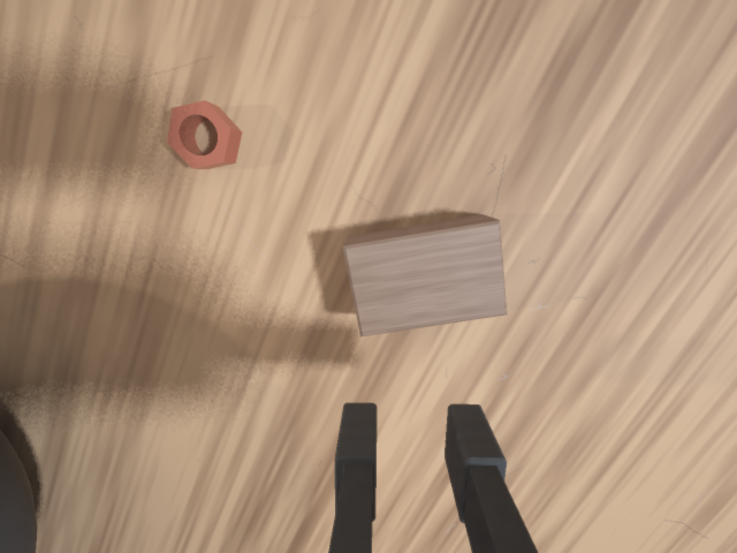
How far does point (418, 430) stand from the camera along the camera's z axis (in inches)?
6.13

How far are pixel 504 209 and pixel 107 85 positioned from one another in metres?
0.147

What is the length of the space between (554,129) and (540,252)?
0.044m

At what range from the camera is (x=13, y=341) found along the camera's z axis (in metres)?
0.152

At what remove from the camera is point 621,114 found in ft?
0.386

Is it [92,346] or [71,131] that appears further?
[92,346]

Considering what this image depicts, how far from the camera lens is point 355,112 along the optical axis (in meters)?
0.122

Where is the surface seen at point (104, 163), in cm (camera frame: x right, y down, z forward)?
(-9.6, -4.1, 13.0)

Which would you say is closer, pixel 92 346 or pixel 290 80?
pixel 290 80

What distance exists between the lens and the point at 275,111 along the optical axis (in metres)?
0.123

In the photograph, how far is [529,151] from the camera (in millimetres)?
122

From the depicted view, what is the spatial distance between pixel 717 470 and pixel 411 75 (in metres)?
0.220

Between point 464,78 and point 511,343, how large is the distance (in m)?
0.102

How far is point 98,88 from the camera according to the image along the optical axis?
0.406 feet

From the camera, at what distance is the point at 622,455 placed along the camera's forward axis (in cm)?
15.5

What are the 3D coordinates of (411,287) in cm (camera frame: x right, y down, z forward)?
(1.5, 0.4, 11.5)

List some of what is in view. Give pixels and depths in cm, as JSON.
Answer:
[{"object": "nut", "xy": [187, 135], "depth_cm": 12.1}, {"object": "block", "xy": [426, 274], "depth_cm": 11.3}]
